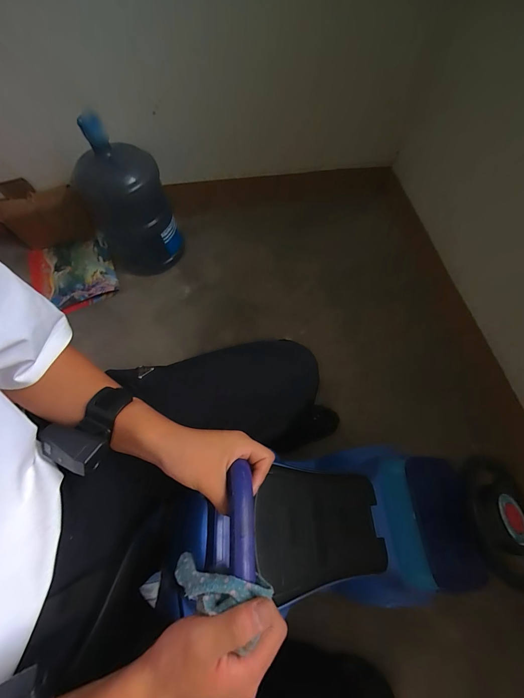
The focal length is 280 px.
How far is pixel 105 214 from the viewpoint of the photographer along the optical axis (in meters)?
0.964

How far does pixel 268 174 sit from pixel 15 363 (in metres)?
1.094

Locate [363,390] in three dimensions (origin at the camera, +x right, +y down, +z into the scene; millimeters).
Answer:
(285, 116, 797)

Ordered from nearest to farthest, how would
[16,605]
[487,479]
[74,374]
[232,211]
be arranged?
[16,605]
[74,374]
[487,479]
[232,211]

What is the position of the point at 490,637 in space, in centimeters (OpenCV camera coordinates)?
(47.6, 60.0, 59.1)

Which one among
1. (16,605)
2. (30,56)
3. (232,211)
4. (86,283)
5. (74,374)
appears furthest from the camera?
(232,211)

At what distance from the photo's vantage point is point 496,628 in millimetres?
593

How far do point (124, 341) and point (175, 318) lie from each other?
0.702 feet

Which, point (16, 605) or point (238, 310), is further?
point (238, 310)

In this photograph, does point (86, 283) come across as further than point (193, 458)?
Yes

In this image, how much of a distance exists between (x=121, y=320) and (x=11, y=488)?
0.916 m

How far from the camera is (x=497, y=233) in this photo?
45.4 centimetres

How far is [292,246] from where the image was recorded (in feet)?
3.899

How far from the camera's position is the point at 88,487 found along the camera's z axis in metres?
0.302

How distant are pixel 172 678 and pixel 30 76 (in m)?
1.165

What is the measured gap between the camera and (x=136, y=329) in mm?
1095

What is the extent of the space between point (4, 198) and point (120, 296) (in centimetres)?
54.5

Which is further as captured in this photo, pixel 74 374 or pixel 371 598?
pixel 371 598

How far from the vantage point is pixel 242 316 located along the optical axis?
103.5 cm

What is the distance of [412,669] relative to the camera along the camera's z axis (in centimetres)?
59.2

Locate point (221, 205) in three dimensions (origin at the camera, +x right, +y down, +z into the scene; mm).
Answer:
(-176, -623, 1235)

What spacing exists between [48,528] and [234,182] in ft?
4.067

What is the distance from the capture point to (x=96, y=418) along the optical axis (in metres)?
0.309
